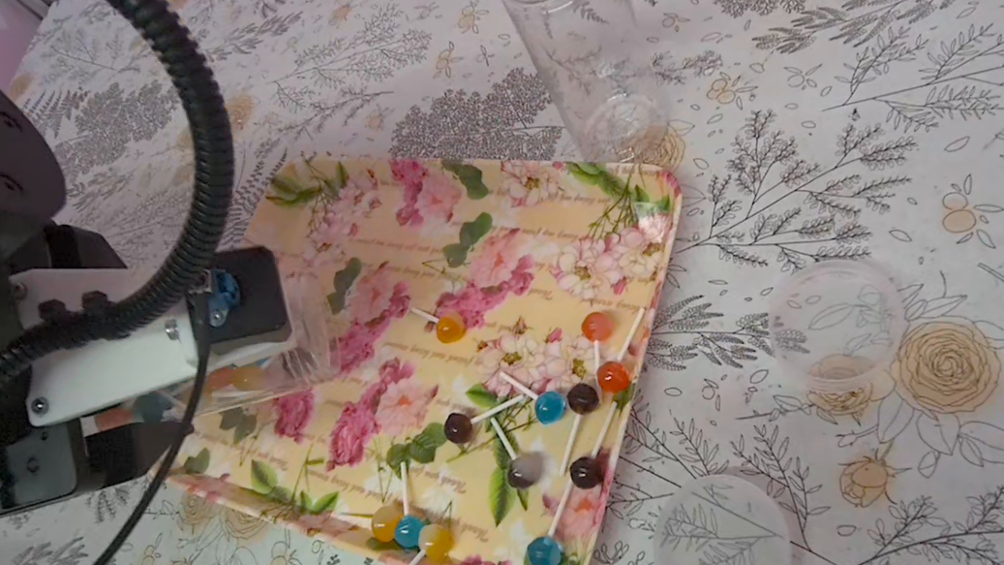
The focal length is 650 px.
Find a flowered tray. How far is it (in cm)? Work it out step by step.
Position in the image: (502, 243)
Edge pixels: (372, 556), (488, 161)
Size in pixels = √((488 - 372)² + (556 - 161)²) = 412 px
Actual size ≈ 21.8 cm
Distance from the camera = focal length × actual size / size in pixels = 650 × 21.8 / 412 = 34.4 cm
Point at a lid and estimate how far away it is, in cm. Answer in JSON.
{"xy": [722, 534], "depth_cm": 27.7}
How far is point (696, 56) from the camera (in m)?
0.38
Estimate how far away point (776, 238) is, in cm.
32.1
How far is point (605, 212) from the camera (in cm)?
35.9
